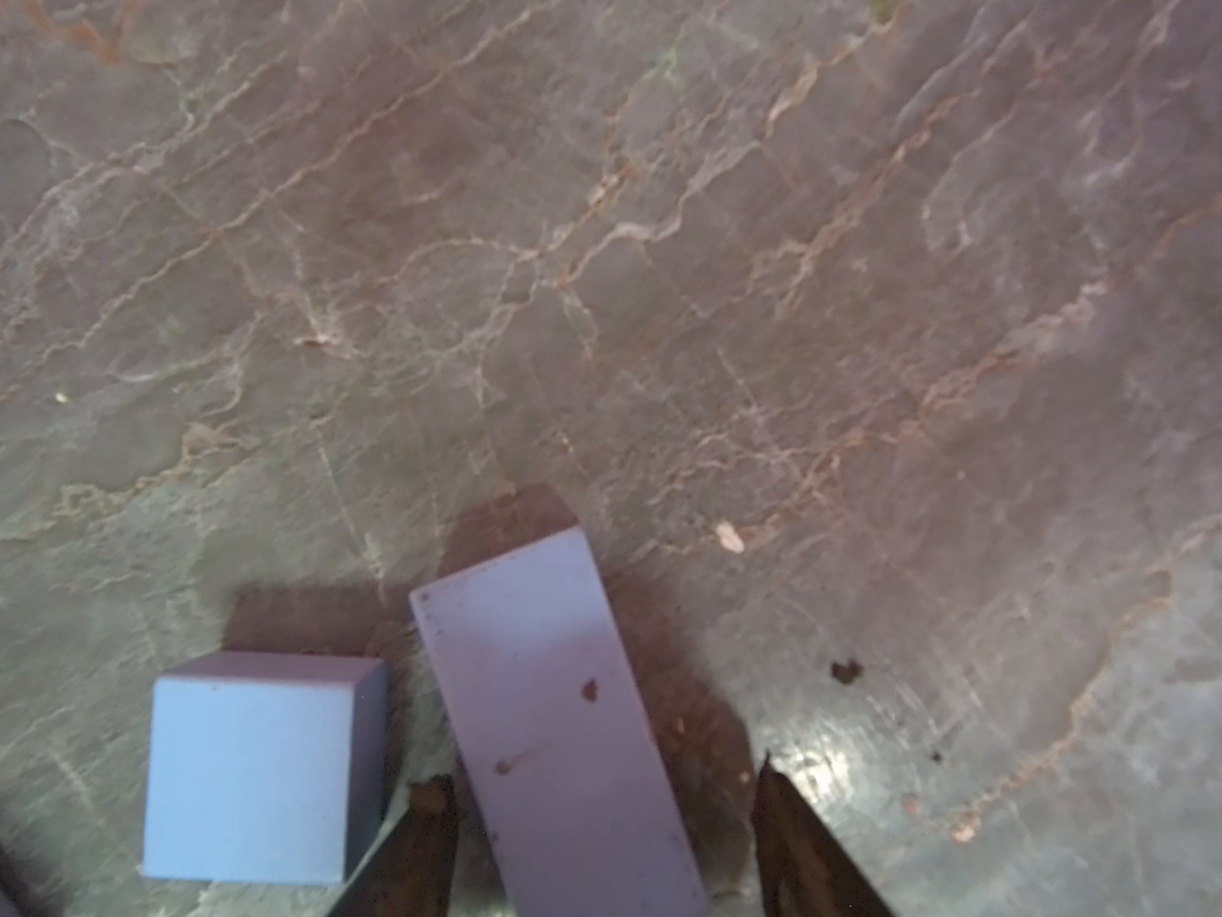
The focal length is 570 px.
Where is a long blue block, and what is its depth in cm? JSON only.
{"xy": [518, 627], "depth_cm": 8.7}
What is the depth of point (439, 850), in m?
0.09
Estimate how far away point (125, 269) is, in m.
0.10
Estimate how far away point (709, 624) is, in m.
0.10
